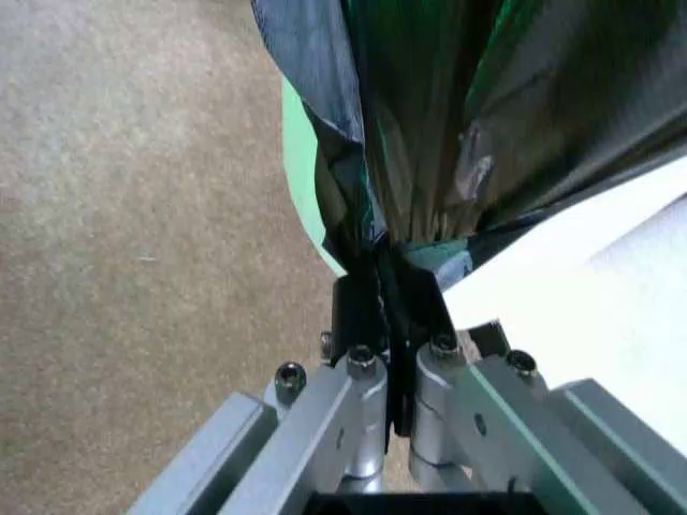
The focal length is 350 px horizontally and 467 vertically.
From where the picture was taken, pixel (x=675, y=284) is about thirty-five centimetres away.
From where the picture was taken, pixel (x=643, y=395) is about thirty-nine centimetres away.
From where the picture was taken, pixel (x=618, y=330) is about forty centimetres away.
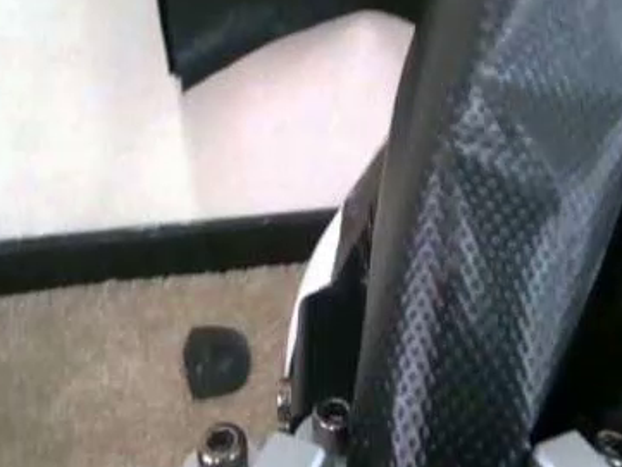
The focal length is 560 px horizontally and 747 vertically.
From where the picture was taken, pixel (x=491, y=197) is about seven centimetres away.
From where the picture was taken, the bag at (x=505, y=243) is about seven centimetres away.
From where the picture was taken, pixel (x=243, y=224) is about fifty-five centimetres away.
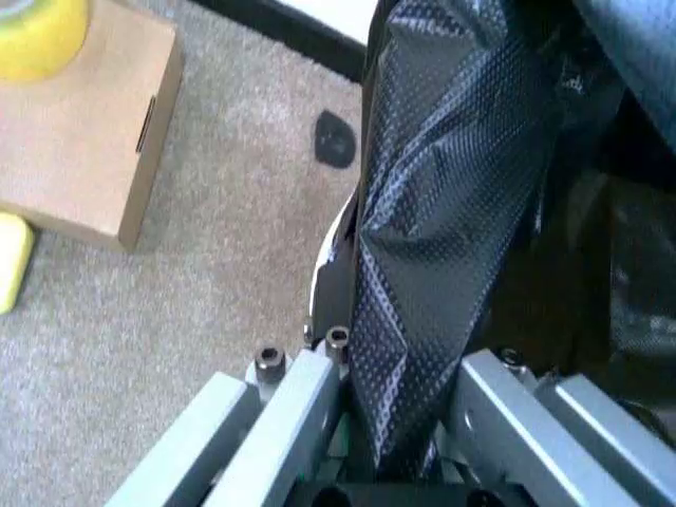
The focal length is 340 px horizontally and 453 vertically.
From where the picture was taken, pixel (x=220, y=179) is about forty-one centimetres away.
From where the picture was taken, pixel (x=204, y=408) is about seven centimetres away.
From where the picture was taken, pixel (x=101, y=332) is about thirty-four centimetres away.
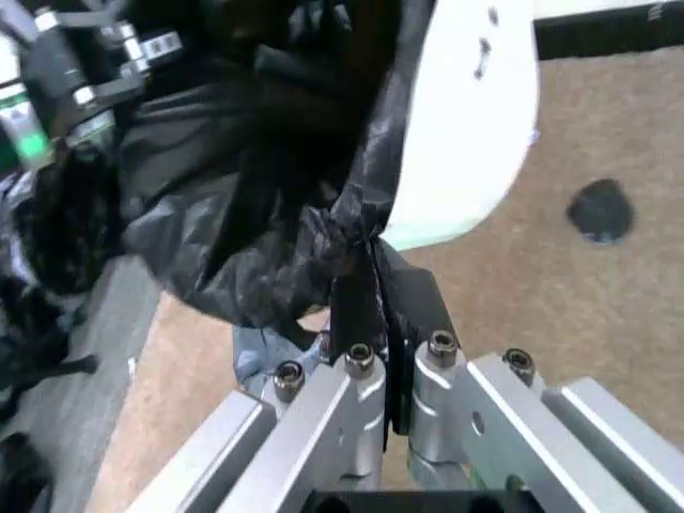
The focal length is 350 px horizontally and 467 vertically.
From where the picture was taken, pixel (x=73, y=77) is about twenty centimetres away.
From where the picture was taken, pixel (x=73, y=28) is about twenty centimetres away.
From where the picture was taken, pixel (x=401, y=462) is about forty-one centimetres away.
